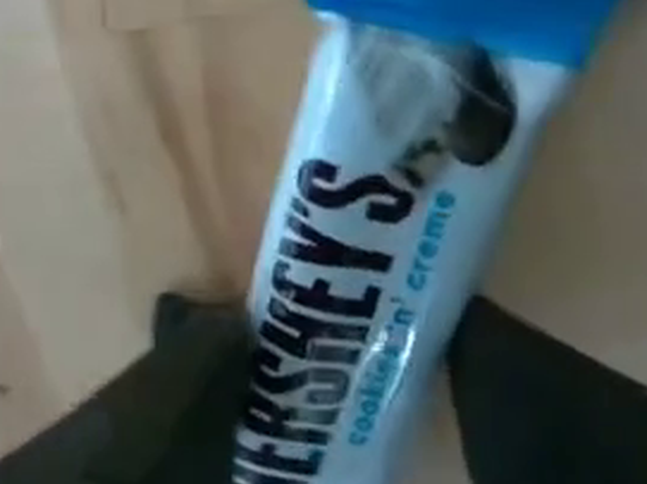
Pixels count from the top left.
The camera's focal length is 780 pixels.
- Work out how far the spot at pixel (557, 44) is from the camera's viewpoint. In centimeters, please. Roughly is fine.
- 7 cm
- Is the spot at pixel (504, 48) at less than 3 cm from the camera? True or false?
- False
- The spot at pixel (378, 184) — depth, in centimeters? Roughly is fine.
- 7 cm
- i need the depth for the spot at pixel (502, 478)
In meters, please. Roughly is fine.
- 0.09 m
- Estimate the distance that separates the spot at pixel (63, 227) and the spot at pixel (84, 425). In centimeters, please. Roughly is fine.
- 3 cm
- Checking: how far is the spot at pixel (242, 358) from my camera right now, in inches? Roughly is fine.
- 4 in
